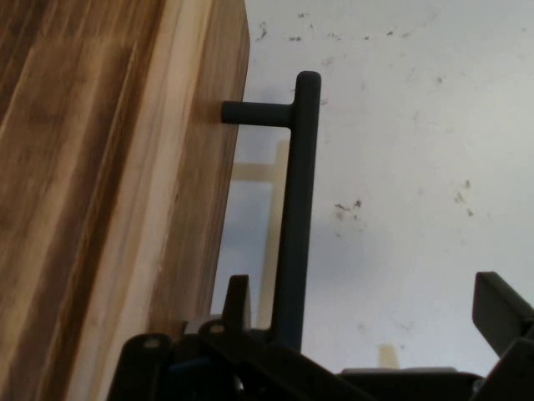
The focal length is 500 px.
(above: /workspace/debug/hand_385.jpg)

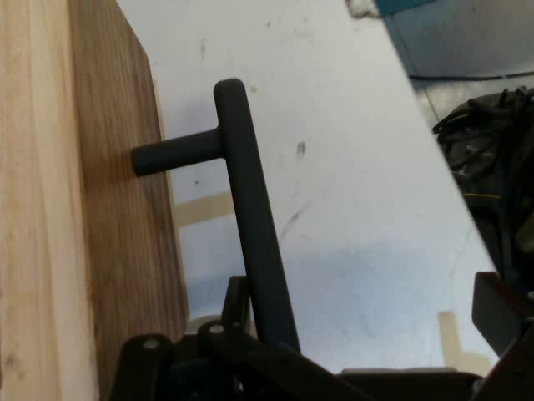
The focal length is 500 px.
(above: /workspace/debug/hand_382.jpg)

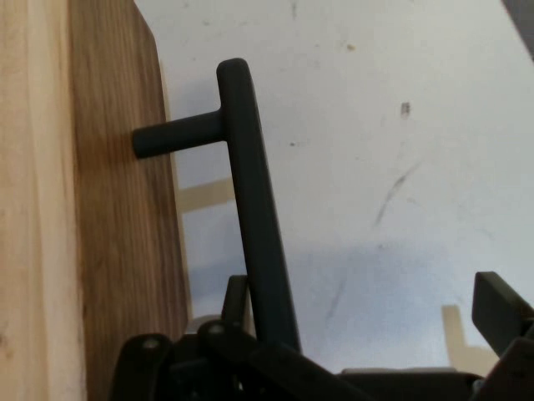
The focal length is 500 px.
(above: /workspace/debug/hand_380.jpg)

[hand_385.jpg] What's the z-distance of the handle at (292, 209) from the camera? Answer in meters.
0.257 m

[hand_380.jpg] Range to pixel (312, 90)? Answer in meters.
0.288 m

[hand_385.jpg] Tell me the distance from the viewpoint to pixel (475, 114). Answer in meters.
0.352 m

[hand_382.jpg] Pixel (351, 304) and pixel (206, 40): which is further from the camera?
Pixel (206, 40)

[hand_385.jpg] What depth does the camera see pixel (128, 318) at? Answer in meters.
0.188 m

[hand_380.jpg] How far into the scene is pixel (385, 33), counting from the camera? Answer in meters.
0.291 m

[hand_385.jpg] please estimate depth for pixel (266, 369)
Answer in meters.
0.106 m

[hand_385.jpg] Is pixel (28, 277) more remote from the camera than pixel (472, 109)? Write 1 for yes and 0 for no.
0

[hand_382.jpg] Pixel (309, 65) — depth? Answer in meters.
0.305 m

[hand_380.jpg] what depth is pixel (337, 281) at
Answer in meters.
0.250 m

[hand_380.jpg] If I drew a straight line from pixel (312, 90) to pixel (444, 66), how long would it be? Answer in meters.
0.073 m

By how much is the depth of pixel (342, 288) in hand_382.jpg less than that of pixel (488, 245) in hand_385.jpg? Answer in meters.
0.054 m

